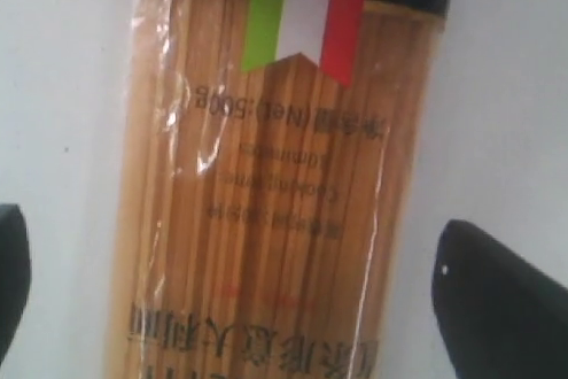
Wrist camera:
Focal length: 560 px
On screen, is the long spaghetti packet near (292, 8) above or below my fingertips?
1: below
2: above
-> 2
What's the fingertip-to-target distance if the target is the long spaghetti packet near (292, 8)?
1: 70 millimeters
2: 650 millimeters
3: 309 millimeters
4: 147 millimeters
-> 1
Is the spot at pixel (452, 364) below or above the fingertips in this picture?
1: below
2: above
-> 1
